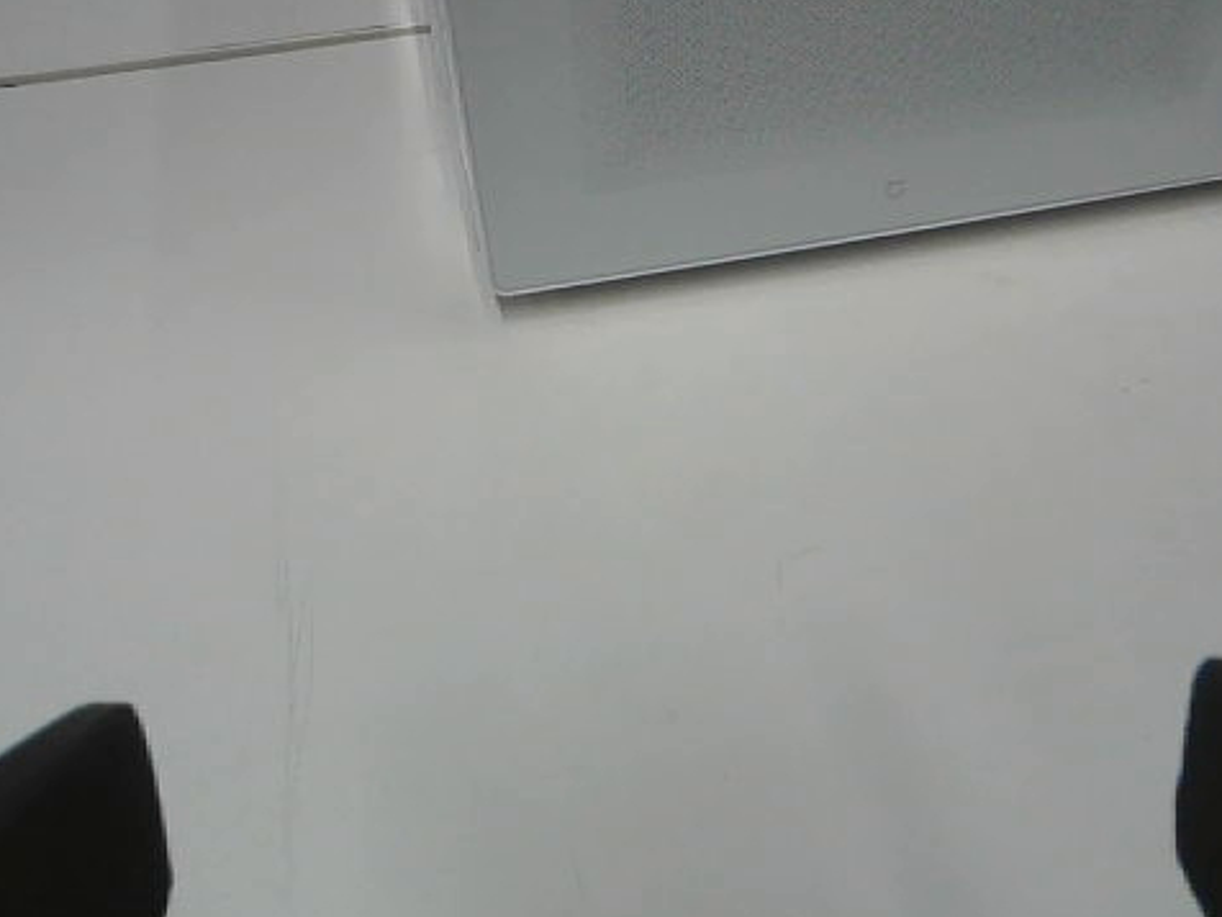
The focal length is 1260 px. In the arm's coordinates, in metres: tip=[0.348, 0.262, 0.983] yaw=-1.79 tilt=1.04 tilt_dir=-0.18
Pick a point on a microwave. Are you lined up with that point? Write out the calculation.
Microwave: pixel (889, 86)
Where the gripper would land if lowered vertically: below the picture
Offset right in the picture ≈ 0.074 m
Offset up in the picture ≈ 0.370 m
Picture right, in the arm's axes = (cos(yaw), sin(yaw)) = (cos(-1.79), sin(-1.79)) = (-0.217, -0.976)
Picture up, in the arm's axes = (-sin(yaw), cos(yaw)) = (0.976, -0.217)
Move = offset right × picture right + offset up × picture up = 0.074 × (-0.217, -0.976) + 0.370 × (0.976, -0.217) = (0.345, -0.153) m
Goal = tip + move = (0.348, 0.262) + (0.345, -0.153) = (0.693, 0.109) m
Length of the move = √(0.345² + (-0.153)²) = 0.377 m
Lined up (within 0.02 m)? 0.377 ≥ 0.02, so no
